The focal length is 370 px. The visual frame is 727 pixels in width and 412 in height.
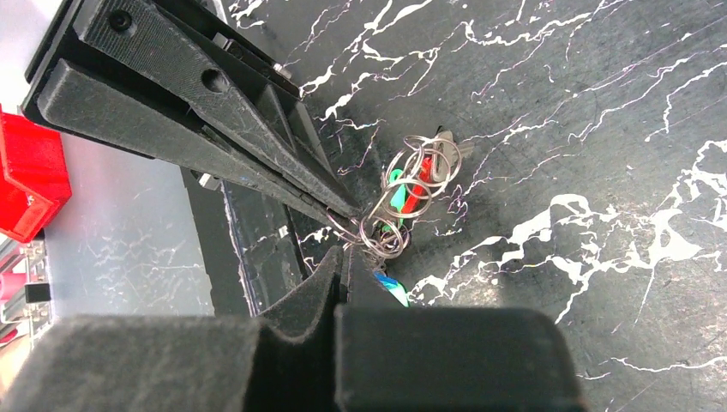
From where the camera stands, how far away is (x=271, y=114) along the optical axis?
17.5 centimetres

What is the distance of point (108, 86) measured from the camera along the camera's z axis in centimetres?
13.0

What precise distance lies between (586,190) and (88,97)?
0.250m

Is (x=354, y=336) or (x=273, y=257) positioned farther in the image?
(x=273, y=257)

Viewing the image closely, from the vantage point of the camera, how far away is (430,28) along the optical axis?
0.284 m

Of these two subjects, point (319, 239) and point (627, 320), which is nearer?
point (627, 320)

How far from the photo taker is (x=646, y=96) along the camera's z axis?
0.210m

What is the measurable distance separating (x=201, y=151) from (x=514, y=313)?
14.3 centimetres

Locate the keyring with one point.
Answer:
[382,232]

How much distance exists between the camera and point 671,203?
0.658 ft

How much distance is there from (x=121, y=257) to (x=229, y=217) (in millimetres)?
219

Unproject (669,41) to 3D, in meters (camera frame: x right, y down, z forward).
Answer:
(0.172, -0.095, 0.207)

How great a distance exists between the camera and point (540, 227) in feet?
0.764

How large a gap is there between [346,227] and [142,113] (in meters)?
0.091

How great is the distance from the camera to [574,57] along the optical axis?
0.231 metres

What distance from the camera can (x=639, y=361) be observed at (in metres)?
0.201

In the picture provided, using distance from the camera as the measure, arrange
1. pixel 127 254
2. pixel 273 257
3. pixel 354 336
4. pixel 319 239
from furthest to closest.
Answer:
pixel 127 254, pixel 273 257, pixel 319 239, pixel 354 336

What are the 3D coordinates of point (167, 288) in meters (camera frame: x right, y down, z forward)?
(-0.226, 0.091, 0.425)
